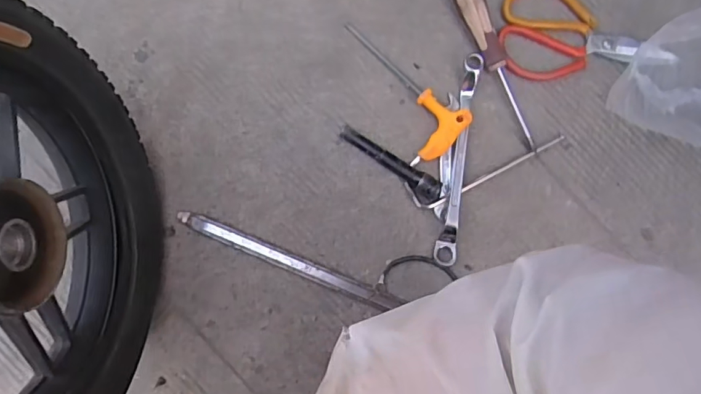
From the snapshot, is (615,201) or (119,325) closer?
(119,325)

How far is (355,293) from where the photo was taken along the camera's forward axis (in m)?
0.523

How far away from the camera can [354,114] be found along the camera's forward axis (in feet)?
1.754

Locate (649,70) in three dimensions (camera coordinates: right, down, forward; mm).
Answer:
(331, -140, 541)

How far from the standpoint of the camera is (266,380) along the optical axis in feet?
1.712

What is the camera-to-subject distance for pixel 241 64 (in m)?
0.530

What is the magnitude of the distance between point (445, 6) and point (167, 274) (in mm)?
419

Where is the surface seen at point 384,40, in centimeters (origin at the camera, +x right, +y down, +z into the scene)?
(3.7, -17.2, 53.9)

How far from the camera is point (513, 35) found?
545 millimetres

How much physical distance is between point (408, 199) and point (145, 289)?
28.1 cm

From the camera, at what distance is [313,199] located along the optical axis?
1.733 ft

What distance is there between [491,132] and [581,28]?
6.11 inches

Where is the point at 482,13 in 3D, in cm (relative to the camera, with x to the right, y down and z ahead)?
(14.0, -19.4, 51.7)

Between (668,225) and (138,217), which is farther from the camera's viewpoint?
(668,225)

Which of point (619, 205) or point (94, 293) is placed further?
point (619, 205)

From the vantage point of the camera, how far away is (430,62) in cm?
53.9

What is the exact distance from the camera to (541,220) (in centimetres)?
53.9

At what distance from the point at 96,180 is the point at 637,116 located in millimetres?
556

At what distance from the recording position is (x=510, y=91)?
1.788 ft

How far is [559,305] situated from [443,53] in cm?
39.0

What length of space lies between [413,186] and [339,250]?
0.105m
